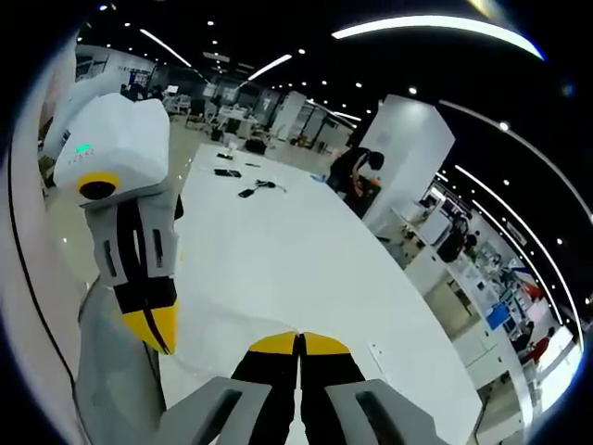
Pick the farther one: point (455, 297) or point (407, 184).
Point (455, 297)
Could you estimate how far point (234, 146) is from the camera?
Around 4.5 feet
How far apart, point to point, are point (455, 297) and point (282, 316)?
Around 16.8 feet
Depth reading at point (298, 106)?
Around 18.3 feet
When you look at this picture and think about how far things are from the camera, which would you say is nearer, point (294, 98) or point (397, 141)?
Point (397, 141)
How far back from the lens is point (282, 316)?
Around 1.6 feet
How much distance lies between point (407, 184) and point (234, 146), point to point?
Around 8.6 feet
